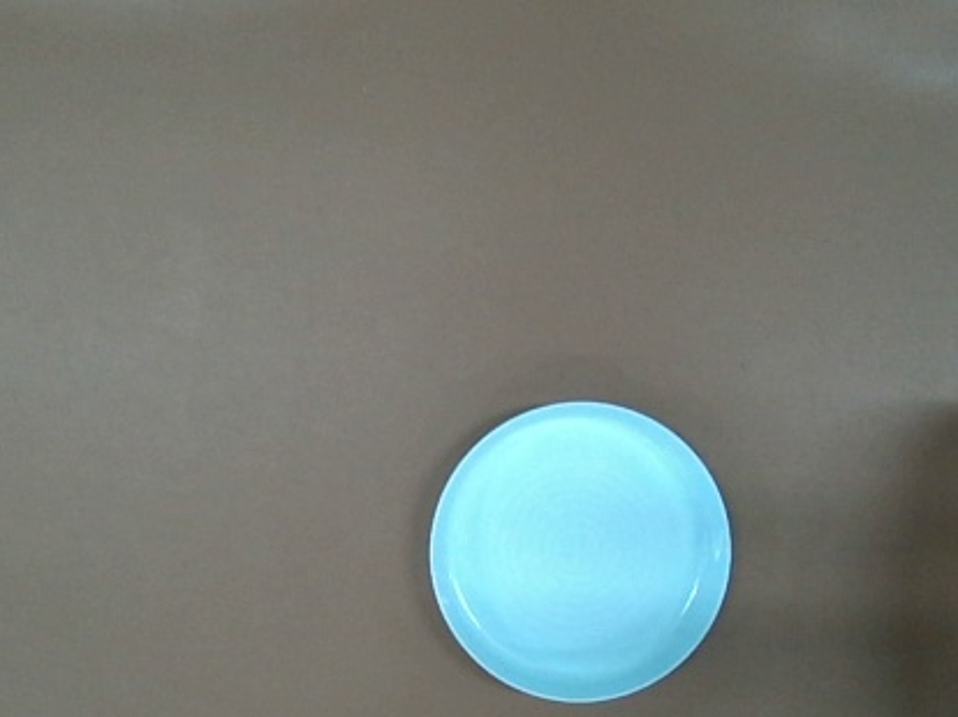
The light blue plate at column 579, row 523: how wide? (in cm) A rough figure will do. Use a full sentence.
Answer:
The estimated width of the light blue plate at column 579, row 523 is 19 centimetres.
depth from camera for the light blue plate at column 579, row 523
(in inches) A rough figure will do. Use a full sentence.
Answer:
From the viewpoint of this photo, the light blue plate at column 579, row 523 is 22 inches away.
